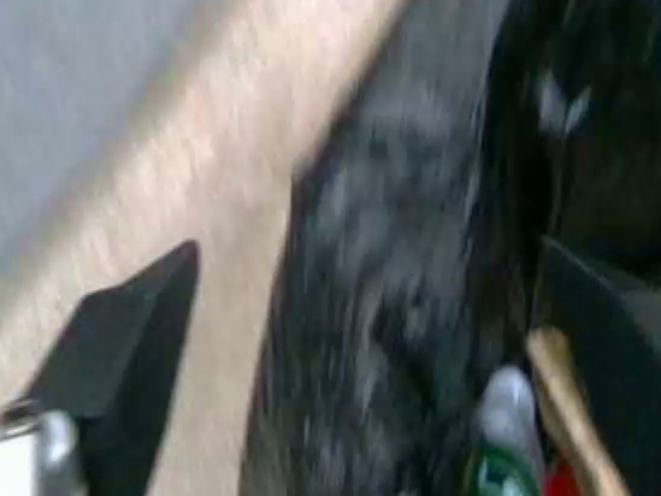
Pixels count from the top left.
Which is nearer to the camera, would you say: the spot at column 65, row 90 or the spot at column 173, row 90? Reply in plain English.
Of the spot at column 65, row 90 and the spot at column 173, row 90, the camera is closer to the spot at column 65, row 90.
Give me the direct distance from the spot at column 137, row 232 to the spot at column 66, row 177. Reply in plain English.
The distance separating the spot at column 137, row 232 and the spot at column 66, row 177 is roughly 5.9 cm.
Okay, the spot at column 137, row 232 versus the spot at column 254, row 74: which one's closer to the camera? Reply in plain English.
Between the spot at column 137, row 232 and the spot at column 254, row 74, the one that comes first in depth is the spot at column 137, row 232.
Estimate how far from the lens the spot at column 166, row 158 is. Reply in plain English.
The distance from the camera to the spot at column 166, row 158 is 46.3 cm.
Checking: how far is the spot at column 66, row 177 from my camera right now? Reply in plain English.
The z-distance from the camera to the spot at column 66, row 177 is 43.1 cm.
